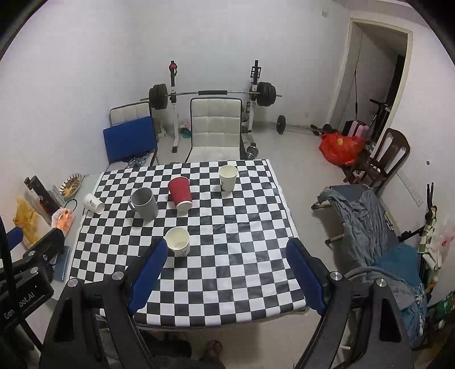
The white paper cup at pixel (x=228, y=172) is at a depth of 0.68 m.
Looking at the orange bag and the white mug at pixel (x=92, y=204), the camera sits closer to the white mug.
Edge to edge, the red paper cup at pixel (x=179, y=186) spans 0.07 m.
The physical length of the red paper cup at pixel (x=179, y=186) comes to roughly 0.13 m.
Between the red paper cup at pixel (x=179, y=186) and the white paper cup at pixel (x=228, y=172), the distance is 0.20 m.
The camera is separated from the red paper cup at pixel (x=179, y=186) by 0.63 m.
